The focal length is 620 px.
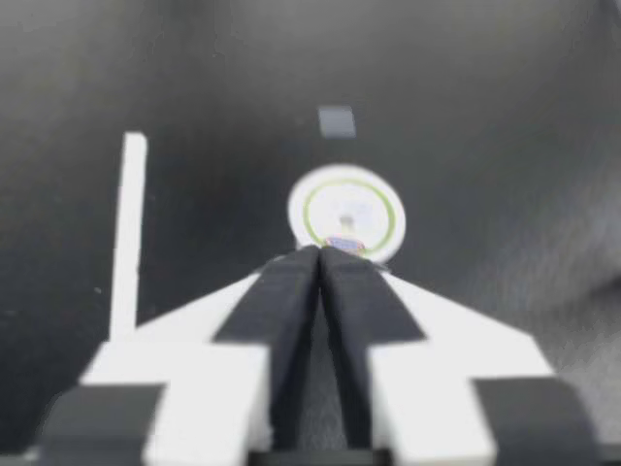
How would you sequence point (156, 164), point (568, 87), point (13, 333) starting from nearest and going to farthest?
point (13, 333) < point (156, 164) < point (568, 87)

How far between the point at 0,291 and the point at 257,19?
204mm

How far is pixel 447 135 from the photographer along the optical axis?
340mm

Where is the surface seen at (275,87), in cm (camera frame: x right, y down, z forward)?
(-3.0, -7.8, 33.9)

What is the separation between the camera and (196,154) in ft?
1.020

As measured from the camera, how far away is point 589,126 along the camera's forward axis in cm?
35.8

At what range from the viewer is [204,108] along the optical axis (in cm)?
32.6

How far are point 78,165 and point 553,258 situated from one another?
23.8 cm

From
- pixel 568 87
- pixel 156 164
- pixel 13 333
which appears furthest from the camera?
pixel 568 87

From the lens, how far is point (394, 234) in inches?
10.19

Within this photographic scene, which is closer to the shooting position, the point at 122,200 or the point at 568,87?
the point at 122,200

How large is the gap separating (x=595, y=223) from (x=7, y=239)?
287mm

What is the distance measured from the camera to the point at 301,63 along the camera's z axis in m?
0.350

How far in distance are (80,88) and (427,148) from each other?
0.604 feet

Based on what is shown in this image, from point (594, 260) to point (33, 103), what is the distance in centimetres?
29.4

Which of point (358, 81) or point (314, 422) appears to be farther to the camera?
point (358, 81)

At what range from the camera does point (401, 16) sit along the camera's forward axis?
1.247 feet

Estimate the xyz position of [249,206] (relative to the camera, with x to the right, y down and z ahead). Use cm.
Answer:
(-3.9, -1.1, 30.1)

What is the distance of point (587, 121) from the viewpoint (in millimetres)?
360

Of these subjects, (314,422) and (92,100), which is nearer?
(314,422)

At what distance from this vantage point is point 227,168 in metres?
0.310

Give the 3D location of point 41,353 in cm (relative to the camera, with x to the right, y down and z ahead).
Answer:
(-11.8, 5.1, 25.2)

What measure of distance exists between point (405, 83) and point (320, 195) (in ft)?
0.407
